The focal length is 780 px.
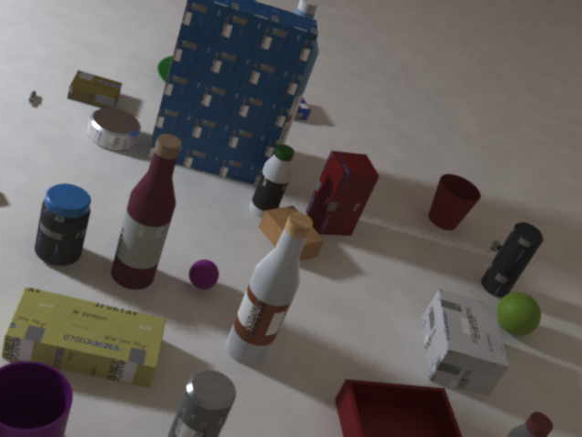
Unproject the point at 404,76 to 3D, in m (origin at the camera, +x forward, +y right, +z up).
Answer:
(1.969, 0.286, 0.357)

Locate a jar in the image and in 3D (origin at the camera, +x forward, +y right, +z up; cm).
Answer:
(63,224), at (103.1, -29.6, -0.8)

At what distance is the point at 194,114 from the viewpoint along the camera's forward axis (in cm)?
129.6

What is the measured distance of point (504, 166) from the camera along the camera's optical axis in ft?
5.773

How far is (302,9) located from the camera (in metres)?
1.281

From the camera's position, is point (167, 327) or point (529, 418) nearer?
point (529, 418)

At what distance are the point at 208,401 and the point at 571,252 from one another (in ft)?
3.264

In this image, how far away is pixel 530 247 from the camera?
1281mm

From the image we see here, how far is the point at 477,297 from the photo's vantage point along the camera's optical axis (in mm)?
1334

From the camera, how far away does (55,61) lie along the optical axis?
1491 mm

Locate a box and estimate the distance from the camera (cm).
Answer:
(94, 90), 140.6 cm

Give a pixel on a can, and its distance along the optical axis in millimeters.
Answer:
[114, 128], 1317 millimeters

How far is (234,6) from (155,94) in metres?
0.377

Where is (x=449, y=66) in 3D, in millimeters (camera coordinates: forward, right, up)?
(2124, 433, 413)

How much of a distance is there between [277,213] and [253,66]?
9.37 inches

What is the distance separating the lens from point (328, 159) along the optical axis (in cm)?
130.0

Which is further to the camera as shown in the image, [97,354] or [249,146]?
[249,146]

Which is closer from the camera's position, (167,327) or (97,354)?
(97,354)

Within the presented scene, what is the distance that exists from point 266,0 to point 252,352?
1277 mm

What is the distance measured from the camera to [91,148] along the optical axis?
4.309 feet
